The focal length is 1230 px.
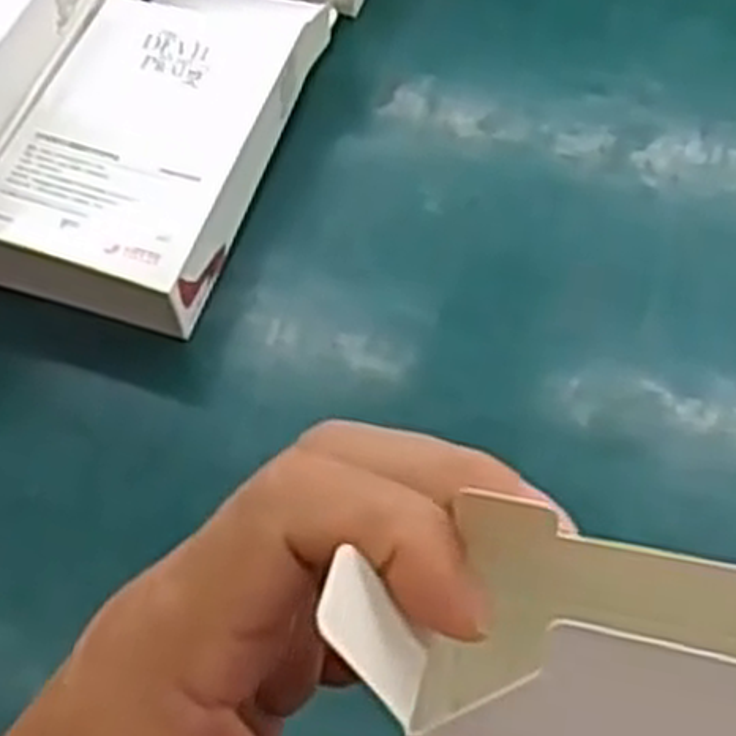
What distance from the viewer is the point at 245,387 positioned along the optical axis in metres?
0.485

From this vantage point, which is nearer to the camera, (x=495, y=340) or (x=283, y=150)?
(x=495, y=340)

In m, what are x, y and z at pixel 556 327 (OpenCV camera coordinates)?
(0.075, -0.016, 0.490)

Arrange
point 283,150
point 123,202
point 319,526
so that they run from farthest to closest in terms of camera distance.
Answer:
1. point 283,150
2. point 123,202
3. point 319,526

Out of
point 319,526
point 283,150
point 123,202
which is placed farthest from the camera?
point 283,150

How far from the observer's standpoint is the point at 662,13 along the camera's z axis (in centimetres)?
57.0

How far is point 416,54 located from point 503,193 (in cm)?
9.1

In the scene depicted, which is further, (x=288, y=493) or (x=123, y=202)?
(x=123, y=202)

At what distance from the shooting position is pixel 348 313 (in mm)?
502

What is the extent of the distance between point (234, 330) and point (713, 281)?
0.196 metres

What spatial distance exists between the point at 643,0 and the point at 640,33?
21mm

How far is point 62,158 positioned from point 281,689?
27.2 cm

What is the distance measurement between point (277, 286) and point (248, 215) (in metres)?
0.038

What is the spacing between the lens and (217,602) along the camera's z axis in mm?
228

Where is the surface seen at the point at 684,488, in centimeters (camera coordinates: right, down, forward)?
(11.5, 4.4, 45.3)

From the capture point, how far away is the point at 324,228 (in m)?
0.523

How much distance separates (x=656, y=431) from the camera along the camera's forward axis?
0.467 meters

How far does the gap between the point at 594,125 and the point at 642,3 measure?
0.257 feet

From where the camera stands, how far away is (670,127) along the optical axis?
1.769ft

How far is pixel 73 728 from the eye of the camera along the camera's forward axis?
23.9 cm

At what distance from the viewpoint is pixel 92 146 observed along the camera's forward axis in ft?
1.631

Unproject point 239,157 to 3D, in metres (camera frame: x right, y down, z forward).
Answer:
(-0.052, -0.085, 0.492)

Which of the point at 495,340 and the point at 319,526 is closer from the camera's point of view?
the point at 319,526
